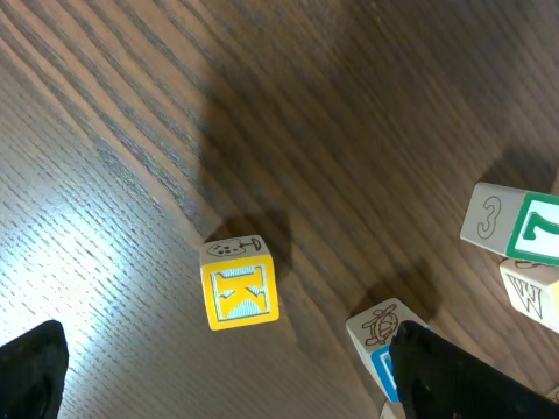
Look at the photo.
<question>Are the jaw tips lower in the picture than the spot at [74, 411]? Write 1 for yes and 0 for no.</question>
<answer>0.</answer>
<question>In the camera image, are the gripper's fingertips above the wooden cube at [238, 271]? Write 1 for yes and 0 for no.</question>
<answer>0.</answer>
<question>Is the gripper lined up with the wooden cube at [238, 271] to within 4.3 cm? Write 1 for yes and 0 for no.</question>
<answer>1</answer>
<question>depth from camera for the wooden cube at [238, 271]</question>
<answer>15.4 cm.</answer>
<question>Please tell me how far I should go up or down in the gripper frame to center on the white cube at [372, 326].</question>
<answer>Down by 5.9 cm.</answer>
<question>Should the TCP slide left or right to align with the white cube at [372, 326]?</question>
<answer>Right.</answer>
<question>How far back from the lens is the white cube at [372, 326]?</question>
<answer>18.3 cm.</answer>
